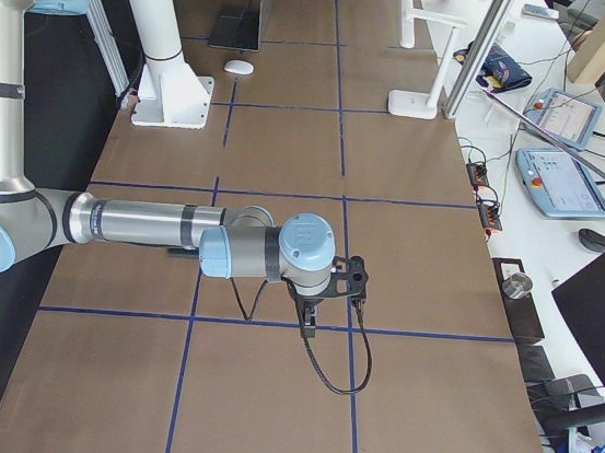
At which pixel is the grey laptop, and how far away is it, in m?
(239, 30), 1.747 m
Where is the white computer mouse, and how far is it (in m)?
(237, 67), 1.577 m
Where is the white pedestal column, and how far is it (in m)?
(171, 93), 1.378 m
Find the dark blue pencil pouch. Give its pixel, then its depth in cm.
(500, 70), 172.0 cm
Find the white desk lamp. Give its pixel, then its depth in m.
(404, 103), 1.456 m
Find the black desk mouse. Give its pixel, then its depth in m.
(596, 242), 1.246 m
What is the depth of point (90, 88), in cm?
142.8
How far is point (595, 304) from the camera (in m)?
0.88
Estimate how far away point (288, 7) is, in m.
1.87
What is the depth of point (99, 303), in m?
1.05
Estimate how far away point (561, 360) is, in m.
1.06
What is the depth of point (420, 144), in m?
1.37
